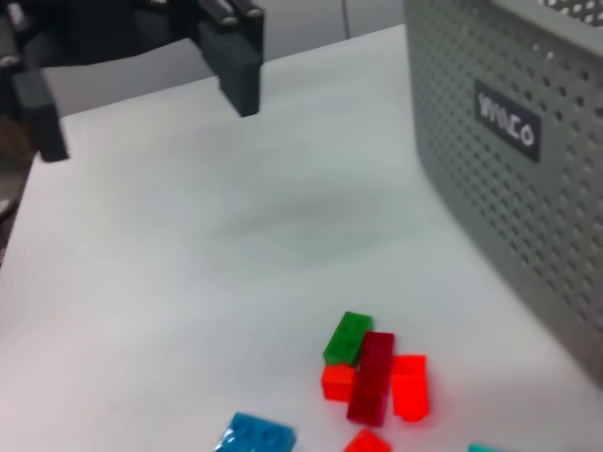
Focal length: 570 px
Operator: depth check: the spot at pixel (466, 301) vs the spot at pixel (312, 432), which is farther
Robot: spot at pixel (466, 301)
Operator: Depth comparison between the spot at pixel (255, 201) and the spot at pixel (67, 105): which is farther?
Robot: spot at pixel (67, 105)
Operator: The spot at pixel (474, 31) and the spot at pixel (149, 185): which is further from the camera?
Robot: spot at pixel (149, 185)
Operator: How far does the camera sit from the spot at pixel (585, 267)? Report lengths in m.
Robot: 0.236
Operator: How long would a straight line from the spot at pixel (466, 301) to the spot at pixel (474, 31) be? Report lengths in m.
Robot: 0.146
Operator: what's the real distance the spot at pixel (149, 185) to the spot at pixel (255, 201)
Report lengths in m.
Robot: 0.108
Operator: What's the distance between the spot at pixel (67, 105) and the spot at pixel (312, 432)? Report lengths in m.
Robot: 0.671
